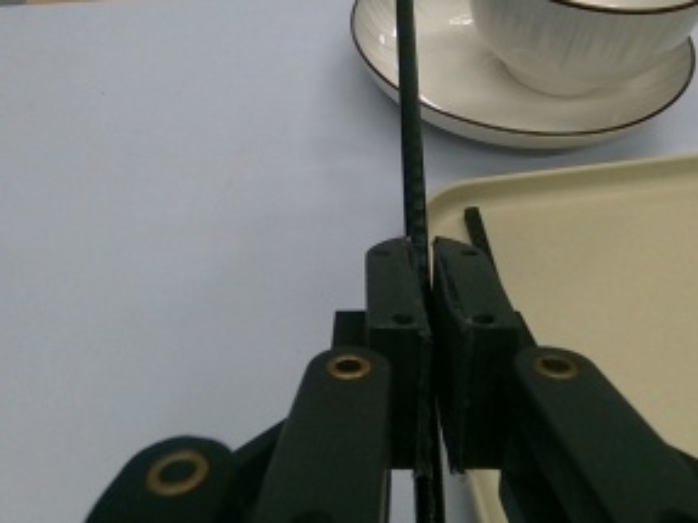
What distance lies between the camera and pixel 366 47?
279 millimetres

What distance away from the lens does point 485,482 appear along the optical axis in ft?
0.555

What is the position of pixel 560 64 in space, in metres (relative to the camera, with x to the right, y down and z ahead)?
(0.097, -0.090, 0.235)

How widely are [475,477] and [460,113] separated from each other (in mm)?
178

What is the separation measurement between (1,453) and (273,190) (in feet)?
0.474

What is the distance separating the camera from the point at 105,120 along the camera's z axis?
0.924ft

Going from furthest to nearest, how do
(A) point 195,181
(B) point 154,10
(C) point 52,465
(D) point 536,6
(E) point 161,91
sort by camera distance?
(B) point 154,10, (E) point 161,91, (A) point 195,181, (D) point 536,6, (C) point 52,465

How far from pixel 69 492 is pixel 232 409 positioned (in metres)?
0.056

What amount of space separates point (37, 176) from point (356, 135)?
0.512 ft

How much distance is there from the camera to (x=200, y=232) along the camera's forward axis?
236 mm

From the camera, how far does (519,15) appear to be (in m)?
0.226

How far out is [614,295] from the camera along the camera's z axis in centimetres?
21.0

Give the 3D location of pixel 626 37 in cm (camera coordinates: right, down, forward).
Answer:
(11.8, -9.5, 21.7)

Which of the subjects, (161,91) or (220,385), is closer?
(220,385)

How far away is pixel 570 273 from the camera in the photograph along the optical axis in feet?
0.711

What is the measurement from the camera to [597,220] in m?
0.233

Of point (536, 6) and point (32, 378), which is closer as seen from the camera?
point (32, 378)

